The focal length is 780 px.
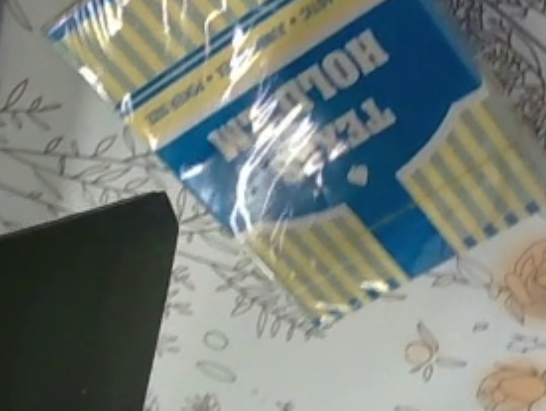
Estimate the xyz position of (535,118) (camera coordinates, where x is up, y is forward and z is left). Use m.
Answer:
(0.020, 0.172, -0.060)

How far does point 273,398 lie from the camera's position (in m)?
0.23

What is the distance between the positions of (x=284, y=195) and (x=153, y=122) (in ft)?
0.10

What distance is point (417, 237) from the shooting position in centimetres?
16.9

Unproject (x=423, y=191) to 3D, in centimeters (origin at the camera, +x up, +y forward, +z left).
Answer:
(0.3, 16.2, -3.2)

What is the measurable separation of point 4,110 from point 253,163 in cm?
6.5

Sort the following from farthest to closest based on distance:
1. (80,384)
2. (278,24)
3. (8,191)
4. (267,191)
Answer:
(8,191) → (267,191) → (278,24) → (80,384)

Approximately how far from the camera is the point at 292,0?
144 mm

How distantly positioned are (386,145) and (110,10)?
0.196 feet

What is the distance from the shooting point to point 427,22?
14.3cm

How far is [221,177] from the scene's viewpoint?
0.551ft

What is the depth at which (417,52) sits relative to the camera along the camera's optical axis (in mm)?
146

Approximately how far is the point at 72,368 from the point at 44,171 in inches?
3.90

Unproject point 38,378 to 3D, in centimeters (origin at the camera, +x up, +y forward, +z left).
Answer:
(-2.0, 9.9, 2.7)

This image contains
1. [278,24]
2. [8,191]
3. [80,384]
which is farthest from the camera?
[8,191]

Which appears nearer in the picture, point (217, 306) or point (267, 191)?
point (267, 191)

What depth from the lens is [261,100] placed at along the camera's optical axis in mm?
156

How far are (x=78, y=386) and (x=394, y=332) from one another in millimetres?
117

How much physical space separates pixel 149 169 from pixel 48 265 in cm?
8.7

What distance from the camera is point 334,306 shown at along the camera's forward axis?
0.18m

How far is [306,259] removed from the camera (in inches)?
6.94

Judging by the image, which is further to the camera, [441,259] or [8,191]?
[8,191]
